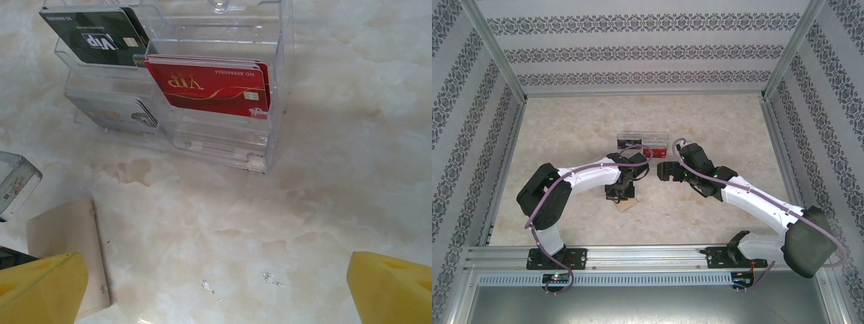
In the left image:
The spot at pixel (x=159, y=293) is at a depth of 8.9 inches.
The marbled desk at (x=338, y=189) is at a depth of 8.0 inches.
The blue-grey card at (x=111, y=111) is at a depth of 9.6 inches.
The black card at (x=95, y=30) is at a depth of 8.3 inches.
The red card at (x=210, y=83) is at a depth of 7.5 inches.
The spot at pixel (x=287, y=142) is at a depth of 8.9 inches.
